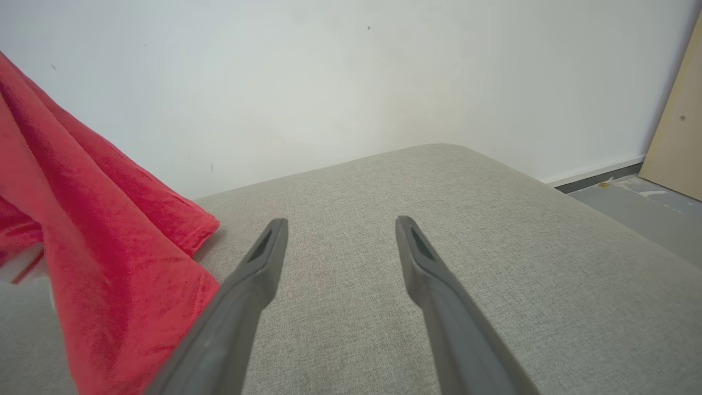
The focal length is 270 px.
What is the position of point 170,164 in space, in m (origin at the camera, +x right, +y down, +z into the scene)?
(-0.379, -0.115, 0.554)

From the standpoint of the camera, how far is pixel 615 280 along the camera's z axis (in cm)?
19.2

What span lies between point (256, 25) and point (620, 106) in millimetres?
942

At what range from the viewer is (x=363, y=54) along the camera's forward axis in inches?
20.87

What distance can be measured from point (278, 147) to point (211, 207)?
0.255 m

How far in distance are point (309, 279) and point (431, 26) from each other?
56.4 cm

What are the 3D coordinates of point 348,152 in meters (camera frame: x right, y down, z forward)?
(-0.007, -0.155, 0.620)

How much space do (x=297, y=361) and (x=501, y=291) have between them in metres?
0.157

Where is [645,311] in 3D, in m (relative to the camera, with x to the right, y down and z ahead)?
(0.197, 0.062, 0.168)

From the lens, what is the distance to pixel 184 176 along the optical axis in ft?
1.874

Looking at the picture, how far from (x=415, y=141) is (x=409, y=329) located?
536 mm

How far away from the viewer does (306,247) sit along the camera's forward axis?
26.6 cm

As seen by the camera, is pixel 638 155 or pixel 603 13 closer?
pixel 603 13

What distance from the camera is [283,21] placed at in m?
0.479

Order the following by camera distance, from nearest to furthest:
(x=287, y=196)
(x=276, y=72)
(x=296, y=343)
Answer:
(x=296, y=343) → (x=287, y=196) → (x=276, y=72)

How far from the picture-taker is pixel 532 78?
2.022 ft

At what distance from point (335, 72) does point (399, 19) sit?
0.520 feet

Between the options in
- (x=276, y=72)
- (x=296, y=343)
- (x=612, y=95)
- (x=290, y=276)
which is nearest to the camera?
(x=296, y=343)

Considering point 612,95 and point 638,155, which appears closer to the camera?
point 612,95

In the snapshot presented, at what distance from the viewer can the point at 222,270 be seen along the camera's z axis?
0.822ft

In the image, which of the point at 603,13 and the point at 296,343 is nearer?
the point at 296,343

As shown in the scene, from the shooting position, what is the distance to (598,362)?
149mm

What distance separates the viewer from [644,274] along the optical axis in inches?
7.58
